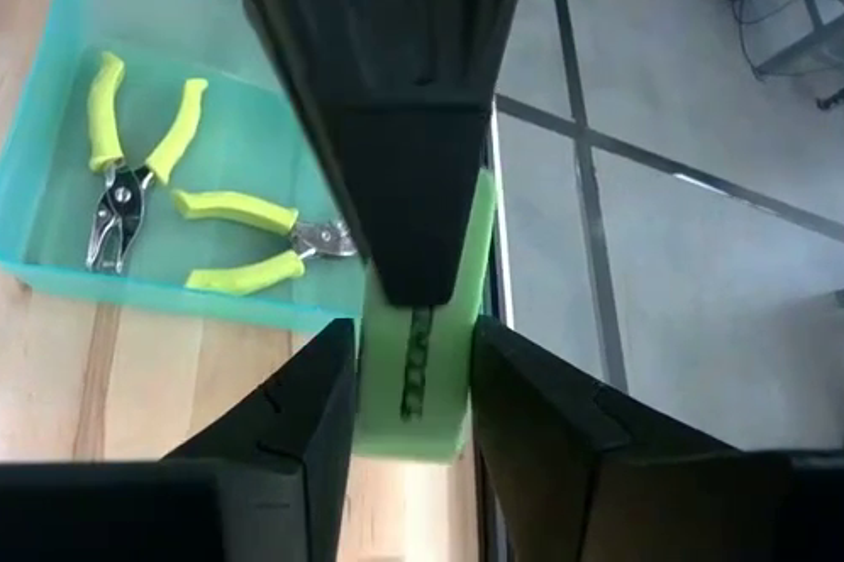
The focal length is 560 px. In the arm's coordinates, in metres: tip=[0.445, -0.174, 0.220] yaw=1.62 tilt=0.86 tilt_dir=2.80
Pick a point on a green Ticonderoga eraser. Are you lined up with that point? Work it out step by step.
Green Ticonderoga eraser: at (414, 339)
Spot straight below the gripper: (420, 347)
Offset right in the picture ≈ -0.005 m
Offset up in the picture ≈ -0.001 m
Picture right, in the arm's axes = (cos(yaw), sin(yaw)) = (cos(1.62), sin(1.62)) = (-0.049, 0.999)
Picture up, in the arm's axes = (-sin(yaw), cos(yaw)) = (-0.999, -0.049)
Move = offset right × picture right + offset up × picture up = -0.005 × (-0.049, 0.999) + (-0.001) × (-0.999, -0.049) = (0.001, -0.005) m
Target = tip + move = (0.445, -0.174) + (0.001, -0.005) = (0.446, -0.179) m
Length of the move = √(0.001² + (-0.005)²) = 0.005 m
Lined up (within 0.02 m)? 0.005 < 0.02, so yes
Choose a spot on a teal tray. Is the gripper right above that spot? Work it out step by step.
Teal tray: at (139, 11)
Spot straight below the gripper: (420, 347)
Offset right in the picture ≈ -0.080 m
Offset up in the picture ≈ 0.235 m
Picture right, in the arm's axes = (cos(yaw), sin(yaw)) = (cos(1.62), sin(1.62)) = (-0.049, 0.999)
Picture up, in the arm's axes = (-sin(yaw), cos(yaw)) = (-0.999, -0.049)
Move = offset right × picture right + offset up × picture up = -0.080 × (-0.049, 0.999) + 0.235 × (-0.999, -0.049) = (-0.231, -0.091) m
Target = tip + move = (0.445, -0.174) + (-0.231, -0.091) = (0.214, -0.265) m
Length of the move = √((-0.231)² + (-0.091)²) = 0.248 m
Lined up (within 0.02 m)? 0.248 ≥ 0.02, so no
